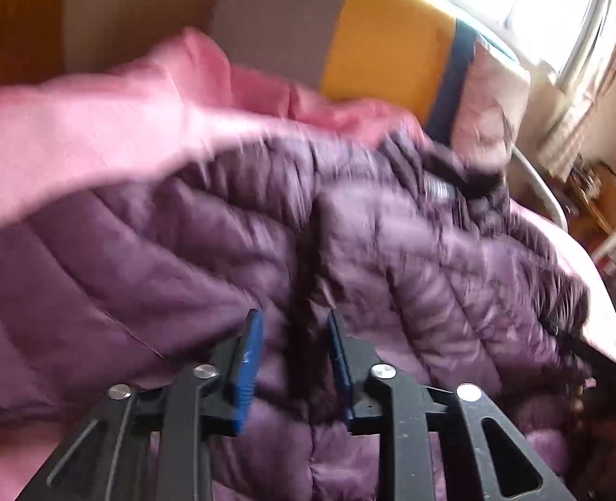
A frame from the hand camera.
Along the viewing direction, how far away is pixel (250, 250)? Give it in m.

It's 0.156 meters away.

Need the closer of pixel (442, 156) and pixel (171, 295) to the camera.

Pixel (171, 295), it seems.

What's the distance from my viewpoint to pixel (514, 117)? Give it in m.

Around 0.746 meters.

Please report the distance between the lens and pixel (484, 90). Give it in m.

Roughly 0.700 meters.

